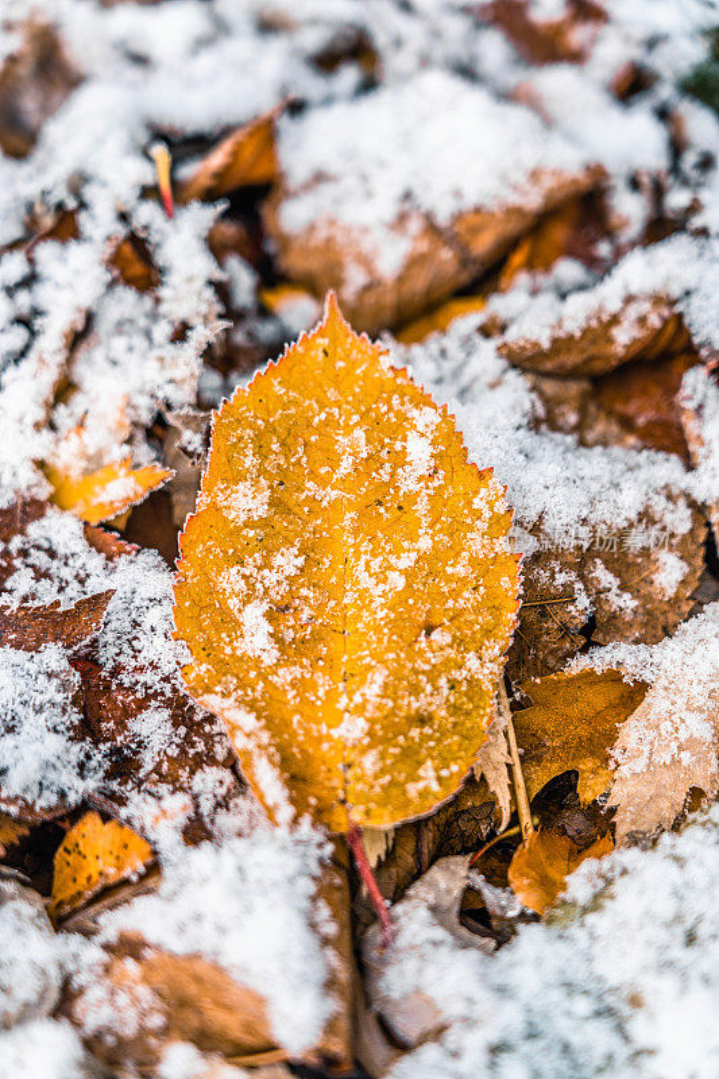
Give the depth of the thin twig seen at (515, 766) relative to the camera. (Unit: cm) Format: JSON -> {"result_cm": 10.8}
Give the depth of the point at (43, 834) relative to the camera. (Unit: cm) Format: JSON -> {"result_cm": 10.4}
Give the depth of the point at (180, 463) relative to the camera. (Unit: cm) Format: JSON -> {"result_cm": 12.3}
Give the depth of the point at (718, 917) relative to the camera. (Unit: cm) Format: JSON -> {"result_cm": 9.3}
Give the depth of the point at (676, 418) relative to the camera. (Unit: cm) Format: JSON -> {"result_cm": 13.3}
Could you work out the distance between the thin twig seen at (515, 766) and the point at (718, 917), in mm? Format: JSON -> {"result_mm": 28}
